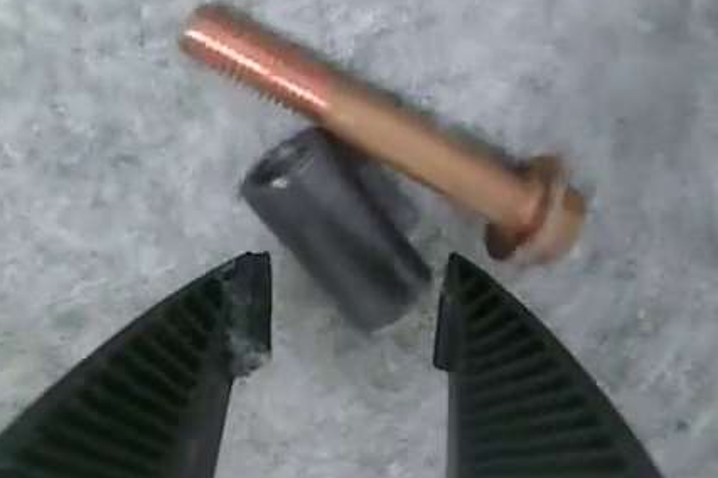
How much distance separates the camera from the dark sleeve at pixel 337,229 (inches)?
5.1 in
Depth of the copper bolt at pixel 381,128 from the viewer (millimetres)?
132 mm
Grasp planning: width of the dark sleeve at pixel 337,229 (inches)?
0.7 in
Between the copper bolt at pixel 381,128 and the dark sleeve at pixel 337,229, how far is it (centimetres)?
1.9 cm
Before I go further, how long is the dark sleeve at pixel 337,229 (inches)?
1.5 in
